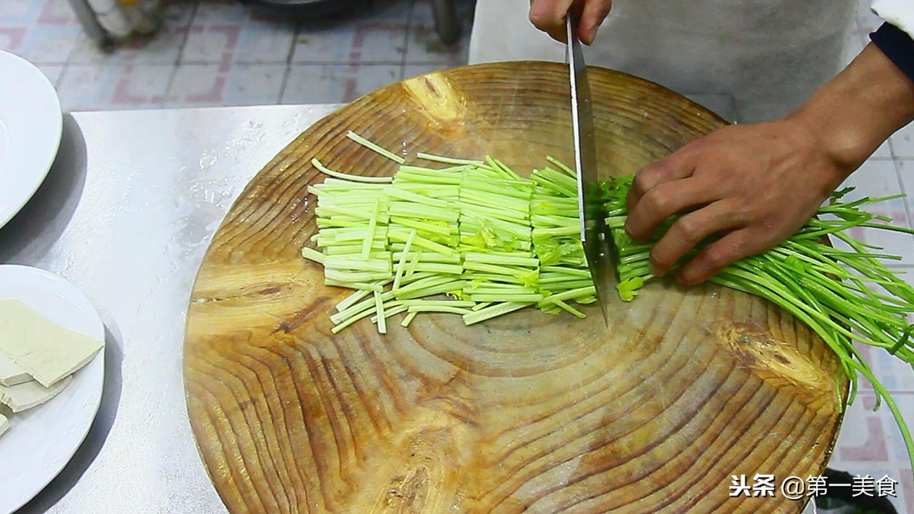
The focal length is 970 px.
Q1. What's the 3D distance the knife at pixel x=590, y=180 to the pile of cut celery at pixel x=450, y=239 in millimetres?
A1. approx. 105 mm

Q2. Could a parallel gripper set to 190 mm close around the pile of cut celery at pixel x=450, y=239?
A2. yep

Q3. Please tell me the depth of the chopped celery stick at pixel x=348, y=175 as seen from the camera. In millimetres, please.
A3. approx. 673 mm

